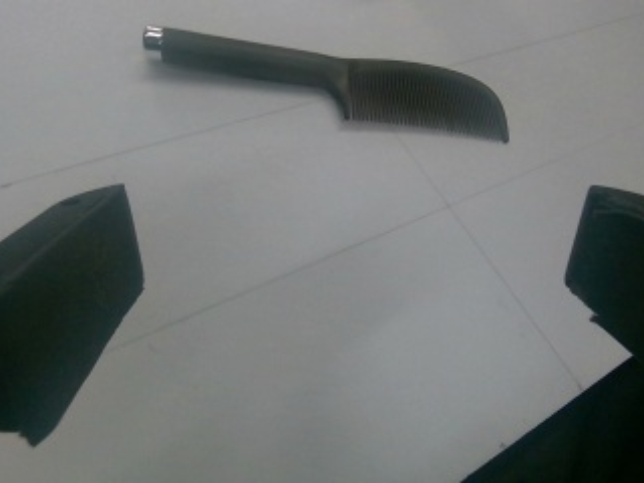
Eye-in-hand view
To find the dark brown plastic comb in the image after spotting the handle, should I look left or right?
Right
Suppose the camera were aimed squarely at the dark brown plastic comb. Which way, right or left, should it pan to center the handle?
Left
